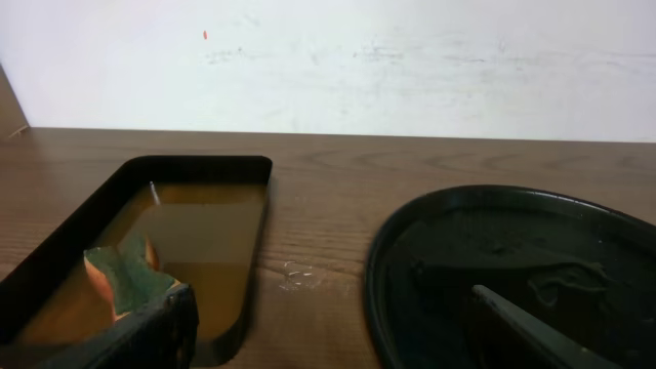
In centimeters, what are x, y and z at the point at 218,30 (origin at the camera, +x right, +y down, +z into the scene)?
(-17.5, -24.3, 51.7)

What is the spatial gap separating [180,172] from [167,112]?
208 millimetres

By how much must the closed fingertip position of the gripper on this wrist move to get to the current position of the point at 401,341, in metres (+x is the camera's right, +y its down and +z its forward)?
(0.056, 0.088, 0.163)

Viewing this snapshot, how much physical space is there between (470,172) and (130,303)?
0.45 metres

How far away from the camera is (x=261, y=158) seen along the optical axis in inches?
16.93

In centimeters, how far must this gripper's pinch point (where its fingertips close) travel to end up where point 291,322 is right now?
19.9

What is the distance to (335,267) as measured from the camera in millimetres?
329

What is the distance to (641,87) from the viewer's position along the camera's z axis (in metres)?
0.57

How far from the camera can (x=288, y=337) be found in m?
0.26

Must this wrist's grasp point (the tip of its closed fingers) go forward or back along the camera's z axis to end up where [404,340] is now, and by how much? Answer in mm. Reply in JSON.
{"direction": "forward", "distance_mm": 164}

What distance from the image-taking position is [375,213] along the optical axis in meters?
0.41

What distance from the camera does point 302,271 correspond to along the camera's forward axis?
32.3cm

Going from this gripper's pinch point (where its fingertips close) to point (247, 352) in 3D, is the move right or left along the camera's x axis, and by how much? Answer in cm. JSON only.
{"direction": "left", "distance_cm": 6.2}

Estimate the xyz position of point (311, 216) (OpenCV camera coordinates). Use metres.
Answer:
(-0.023, 0.037, 0.398)

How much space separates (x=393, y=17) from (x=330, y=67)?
0.394 feet

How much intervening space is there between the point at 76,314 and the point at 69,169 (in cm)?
30.1

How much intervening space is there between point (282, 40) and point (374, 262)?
385 mm

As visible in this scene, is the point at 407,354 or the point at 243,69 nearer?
the point at 407,354

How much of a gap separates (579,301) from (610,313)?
0.02 metres

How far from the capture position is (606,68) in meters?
0.55

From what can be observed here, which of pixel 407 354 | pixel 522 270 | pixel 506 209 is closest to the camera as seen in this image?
pixel 407 354

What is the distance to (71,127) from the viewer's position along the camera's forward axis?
609 millimetres

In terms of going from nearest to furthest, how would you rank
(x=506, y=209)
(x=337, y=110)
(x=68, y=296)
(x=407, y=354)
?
(x=407, y=354)
(x=68, y=296)
(x=506, y=209)
(x=337, y=110)

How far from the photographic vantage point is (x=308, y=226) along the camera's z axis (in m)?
0.38

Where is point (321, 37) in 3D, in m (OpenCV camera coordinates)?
(-0.014, -0.231, 0.518)

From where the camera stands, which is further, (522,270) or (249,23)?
(249,23)

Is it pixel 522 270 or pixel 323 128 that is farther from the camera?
pixel 323 128
